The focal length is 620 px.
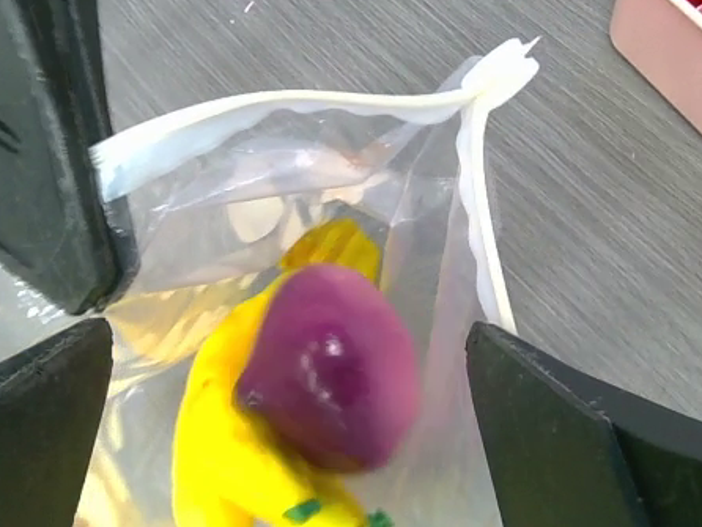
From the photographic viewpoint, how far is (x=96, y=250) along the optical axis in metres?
0.126

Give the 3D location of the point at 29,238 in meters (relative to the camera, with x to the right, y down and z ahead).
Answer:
(-0.069, -0.005, 0.126)

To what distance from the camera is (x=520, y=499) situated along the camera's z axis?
117 mm

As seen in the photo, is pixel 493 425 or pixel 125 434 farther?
pixel 125 434

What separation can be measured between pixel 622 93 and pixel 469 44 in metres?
0.103

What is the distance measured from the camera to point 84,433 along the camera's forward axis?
0.129 m

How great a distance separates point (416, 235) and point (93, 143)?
27.8 centimetres

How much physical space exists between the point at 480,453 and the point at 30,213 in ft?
0.974

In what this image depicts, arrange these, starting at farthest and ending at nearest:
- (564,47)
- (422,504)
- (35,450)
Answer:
(564,47) > (422,504) > (35,450)

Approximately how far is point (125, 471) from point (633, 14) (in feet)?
1.348

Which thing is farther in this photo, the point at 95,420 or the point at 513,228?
the point at 513,228

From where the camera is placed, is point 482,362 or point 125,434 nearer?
point 482,362

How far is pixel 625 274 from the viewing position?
1.223 ft

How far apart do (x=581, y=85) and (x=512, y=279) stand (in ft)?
0.449

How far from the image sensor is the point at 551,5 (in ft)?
1.408

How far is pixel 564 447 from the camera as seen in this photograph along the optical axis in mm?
99

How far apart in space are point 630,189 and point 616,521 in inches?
13.35

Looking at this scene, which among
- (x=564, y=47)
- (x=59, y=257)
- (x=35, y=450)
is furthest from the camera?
(x=564, y=47)

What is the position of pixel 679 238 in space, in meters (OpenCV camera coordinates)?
(0.190, -0.015, 0.374)

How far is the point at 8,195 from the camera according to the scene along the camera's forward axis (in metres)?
0.124

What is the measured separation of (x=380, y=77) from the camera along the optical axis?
0.434 m

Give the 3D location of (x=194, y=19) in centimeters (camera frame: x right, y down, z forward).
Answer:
(-12.3, -19.2, 47.5)

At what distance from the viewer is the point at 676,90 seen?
37.8 centimetres
